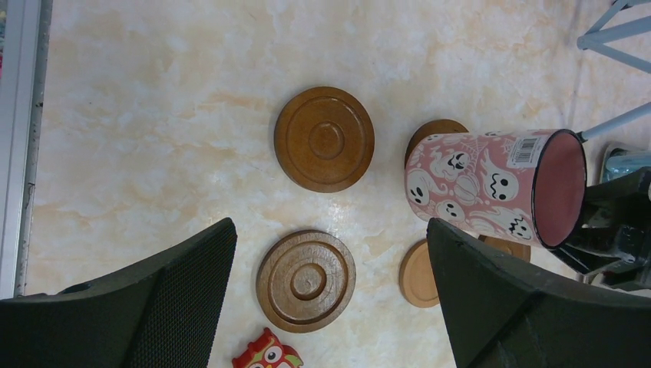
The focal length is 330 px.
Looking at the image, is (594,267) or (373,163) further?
(373,163)

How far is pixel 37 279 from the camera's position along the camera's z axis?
262mm

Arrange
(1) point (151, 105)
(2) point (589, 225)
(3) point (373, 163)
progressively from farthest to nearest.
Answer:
(3) point (373, 163), (1) point (151, 105), (2) point (589, 225)

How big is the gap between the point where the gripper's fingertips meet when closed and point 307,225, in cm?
20.7

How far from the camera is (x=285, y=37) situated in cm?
32.6

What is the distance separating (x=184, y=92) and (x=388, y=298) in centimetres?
31.9

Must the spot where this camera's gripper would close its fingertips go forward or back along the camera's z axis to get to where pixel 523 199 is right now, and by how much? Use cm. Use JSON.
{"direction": "forward", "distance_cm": 6.3}

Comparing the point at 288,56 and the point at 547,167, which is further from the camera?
the point at 288,56

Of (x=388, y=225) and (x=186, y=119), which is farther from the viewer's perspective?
(x=388, y=225)

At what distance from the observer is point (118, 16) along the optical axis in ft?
0.881

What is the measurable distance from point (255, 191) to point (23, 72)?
0.653ft

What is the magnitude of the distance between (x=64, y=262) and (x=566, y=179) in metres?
0.401

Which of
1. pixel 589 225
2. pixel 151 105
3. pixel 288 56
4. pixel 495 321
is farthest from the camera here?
pixel 288 56

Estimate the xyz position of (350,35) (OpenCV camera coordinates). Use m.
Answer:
(0.021, -0.159, 0.355)

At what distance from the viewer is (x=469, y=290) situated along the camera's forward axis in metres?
0.104

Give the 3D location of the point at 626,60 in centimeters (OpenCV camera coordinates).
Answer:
(39.9, -16.6, 44.3)

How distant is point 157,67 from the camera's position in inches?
11.15

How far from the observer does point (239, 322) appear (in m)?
0.331

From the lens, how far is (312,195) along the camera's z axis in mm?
353

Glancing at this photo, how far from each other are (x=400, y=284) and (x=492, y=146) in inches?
8.96

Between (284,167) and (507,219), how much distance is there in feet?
0.656

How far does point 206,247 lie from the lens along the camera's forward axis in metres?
0.113

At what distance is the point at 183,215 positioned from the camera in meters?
0.302

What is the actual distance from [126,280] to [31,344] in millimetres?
28

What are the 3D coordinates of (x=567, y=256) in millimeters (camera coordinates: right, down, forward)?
(210, 64, 291)

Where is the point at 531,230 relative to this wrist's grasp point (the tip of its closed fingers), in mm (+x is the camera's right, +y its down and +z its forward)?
(132, 11, 68)

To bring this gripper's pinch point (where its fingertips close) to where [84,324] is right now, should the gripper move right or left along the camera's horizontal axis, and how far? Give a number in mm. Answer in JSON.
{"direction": "left", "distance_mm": 43}
